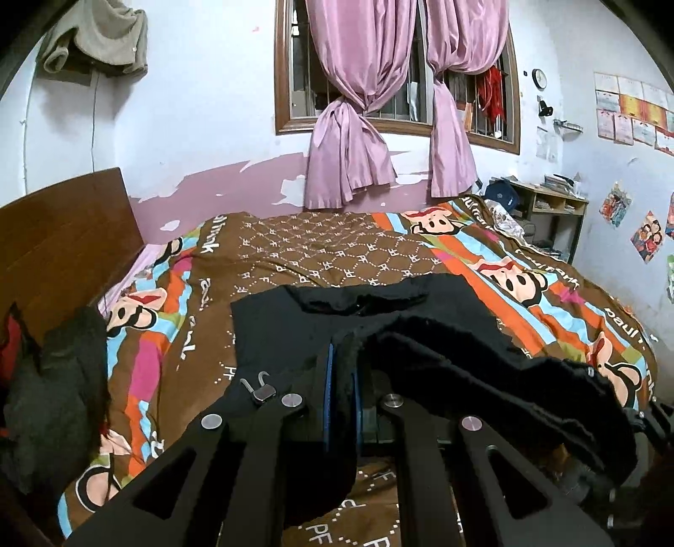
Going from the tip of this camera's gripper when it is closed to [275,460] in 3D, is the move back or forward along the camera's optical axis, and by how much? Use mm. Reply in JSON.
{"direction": "back", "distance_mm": 80}

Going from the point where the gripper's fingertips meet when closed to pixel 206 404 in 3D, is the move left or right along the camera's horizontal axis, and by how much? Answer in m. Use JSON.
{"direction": "left", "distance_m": 0.206}

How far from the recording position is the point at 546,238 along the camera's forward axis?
72.77 inches

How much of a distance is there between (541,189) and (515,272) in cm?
96.0

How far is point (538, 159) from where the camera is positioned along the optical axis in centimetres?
149.5

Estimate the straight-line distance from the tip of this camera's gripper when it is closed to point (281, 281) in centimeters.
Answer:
53.7

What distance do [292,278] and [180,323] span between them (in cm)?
34.1

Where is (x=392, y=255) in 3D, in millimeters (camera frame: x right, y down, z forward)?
(165, -84, 771)

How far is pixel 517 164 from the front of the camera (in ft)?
4.828

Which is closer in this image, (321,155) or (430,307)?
(430,307)

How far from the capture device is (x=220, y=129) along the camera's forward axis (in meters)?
1.001

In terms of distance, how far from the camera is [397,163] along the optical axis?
130.5 cm

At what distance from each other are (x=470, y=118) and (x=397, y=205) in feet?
2.617

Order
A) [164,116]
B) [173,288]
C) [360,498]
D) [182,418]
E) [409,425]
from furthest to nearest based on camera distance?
[164,116] → [173,288] → [182,418] → [360,498] → [409,425]

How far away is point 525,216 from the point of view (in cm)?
126.8

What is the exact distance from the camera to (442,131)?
1208mm

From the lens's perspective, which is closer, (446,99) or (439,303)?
(439,303)

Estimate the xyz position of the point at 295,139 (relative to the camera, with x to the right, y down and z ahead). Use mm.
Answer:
(-211, -711, 1133)

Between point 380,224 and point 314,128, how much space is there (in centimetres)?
58.2

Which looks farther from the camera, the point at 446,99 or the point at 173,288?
the point at 446,99

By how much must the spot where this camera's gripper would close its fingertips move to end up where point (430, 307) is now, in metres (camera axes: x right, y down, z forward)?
(0.186, 0.015, 0.365)

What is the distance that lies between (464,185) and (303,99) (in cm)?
105.6

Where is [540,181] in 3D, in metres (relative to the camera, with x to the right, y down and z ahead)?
(1.751, -0.878, 1.599)

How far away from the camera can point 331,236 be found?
3.303 feet

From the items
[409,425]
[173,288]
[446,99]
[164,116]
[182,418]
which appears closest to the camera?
[409,425]

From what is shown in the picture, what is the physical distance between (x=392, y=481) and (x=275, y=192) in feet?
4.213

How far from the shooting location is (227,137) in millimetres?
1031
